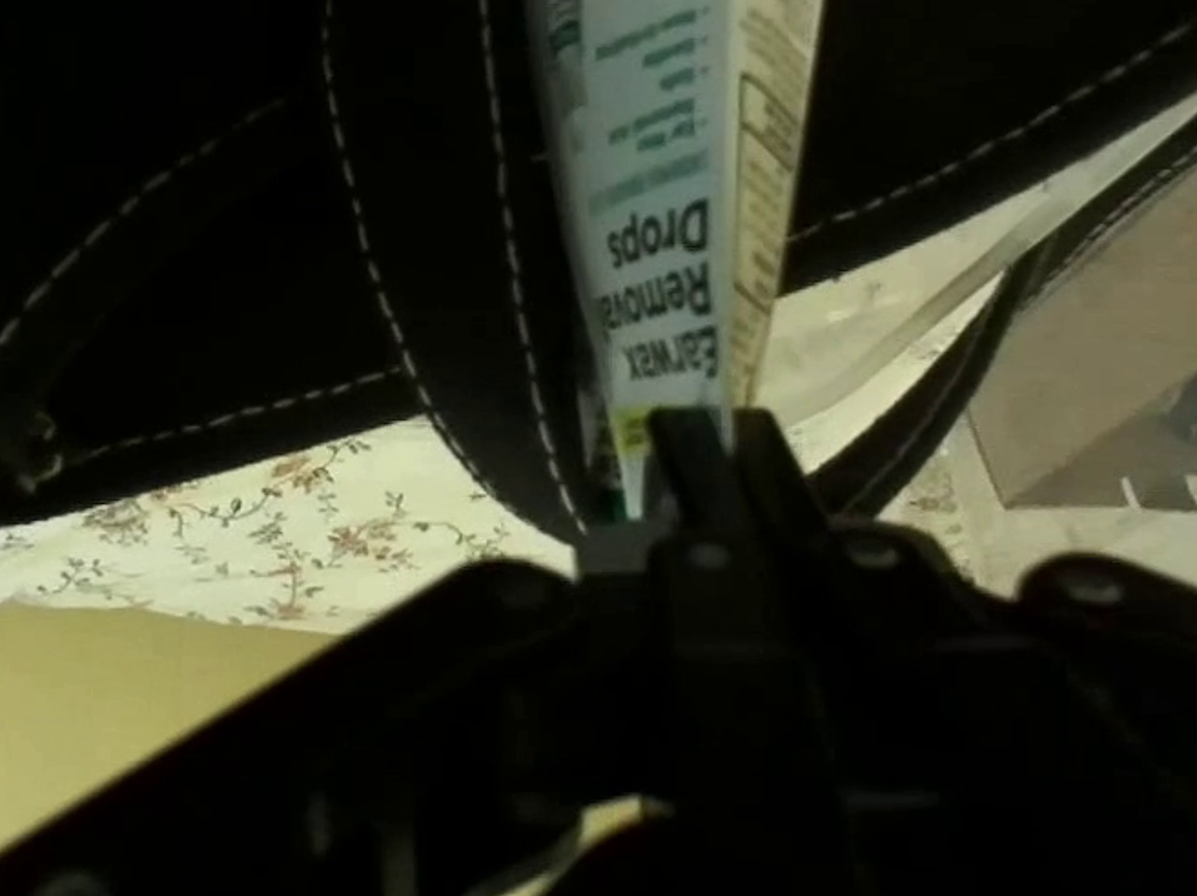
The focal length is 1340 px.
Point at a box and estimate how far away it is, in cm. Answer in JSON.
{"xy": [675, 51], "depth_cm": 16.2}
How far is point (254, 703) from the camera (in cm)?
10.4
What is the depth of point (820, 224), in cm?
22.6
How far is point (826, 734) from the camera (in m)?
0.094
